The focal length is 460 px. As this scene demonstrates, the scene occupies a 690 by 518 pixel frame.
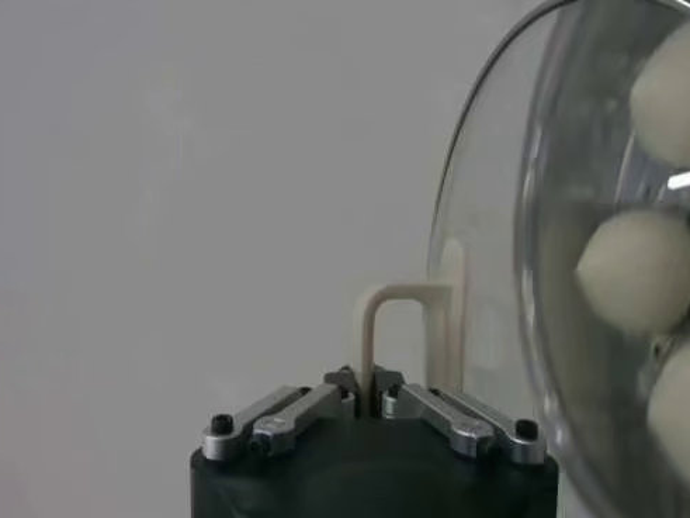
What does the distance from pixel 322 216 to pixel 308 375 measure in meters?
0.183

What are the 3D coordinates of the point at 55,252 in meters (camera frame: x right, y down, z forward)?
(-0.331, -0.007, 0.525)

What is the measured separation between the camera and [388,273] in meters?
0.531

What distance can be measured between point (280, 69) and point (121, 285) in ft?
1.006

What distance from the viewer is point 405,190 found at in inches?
21.23

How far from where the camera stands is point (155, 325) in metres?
0.536

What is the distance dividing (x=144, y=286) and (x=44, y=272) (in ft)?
0.370

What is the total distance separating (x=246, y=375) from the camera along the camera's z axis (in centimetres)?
52.7

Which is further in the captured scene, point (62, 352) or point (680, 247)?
point (62, 352)

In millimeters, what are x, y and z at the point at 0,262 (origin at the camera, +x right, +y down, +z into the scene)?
(-396, 4, 525)

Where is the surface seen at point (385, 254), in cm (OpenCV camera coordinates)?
(4.7, -0.6, 53.5)

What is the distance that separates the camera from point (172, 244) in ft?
1.776

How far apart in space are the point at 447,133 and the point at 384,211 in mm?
116

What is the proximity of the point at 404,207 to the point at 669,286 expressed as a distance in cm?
31.8

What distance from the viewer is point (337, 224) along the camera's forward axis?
540 millimetres

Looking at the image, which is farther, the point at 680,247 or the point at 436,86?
the point at 436,86

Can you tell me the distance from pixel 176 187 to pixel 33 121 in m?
0.178

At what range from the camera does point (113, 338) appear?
1.747 feet

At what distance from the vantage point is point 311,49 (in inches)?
20.83

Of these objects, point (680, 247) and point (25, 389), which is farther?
point (25, 389)

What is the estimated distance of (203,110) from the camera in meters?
0.527
